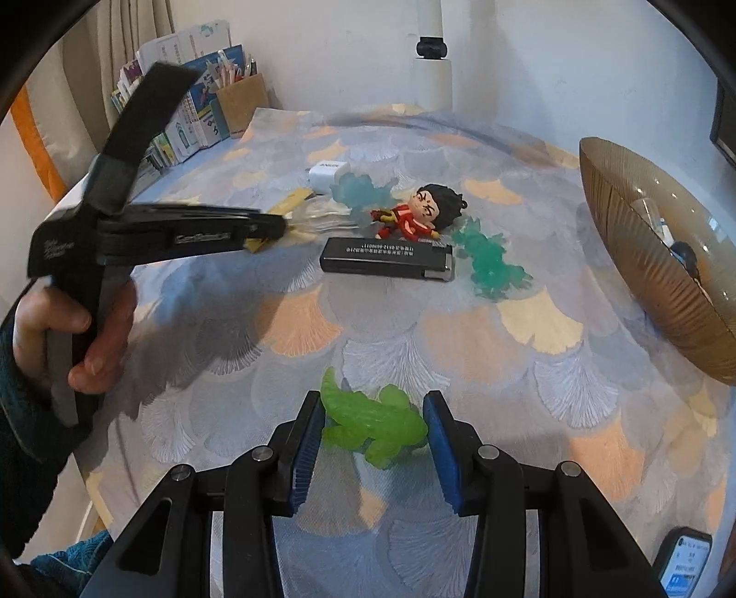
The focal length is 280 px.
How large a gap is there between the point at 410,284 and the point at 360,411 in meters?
0.09

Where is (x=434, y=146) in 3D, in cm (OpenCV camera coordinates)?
(6.6, -18.3, 24.8)

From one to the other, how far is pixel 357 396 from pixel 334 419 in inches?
0.52

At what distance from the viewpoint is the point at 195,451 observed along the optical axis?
0.386 ft

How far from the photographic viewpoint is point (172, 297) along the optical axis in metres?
0.18

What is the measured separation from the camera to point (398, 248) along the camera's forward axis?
0.555 feet

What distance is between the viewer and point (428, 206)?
0.18 metres

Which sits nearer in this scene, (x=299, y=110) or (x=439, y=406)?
(x=439, y=406)

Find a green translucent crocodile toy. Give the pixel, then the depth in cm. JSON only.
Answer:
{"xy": [376, 422], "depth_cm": 10.1}

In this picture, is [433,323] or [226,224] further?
[433,323]

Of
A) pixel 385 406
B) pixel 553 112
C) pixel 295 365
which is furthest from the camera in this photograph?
pixel 553 112

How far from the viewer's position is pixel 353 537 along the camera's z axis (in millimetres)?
94

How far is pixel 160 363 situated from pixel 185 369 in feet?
0.09

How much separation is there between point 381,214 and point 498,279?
87mm

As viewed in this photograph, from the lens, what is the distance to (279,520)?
9.9 centimetres

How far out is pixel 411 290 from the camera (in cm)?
16.5

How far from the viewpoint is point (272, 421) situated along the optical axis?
127 mm

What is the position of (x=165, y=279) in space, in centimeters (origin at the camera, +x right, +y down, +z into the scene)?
(-17.8, -3.8, 19.7)
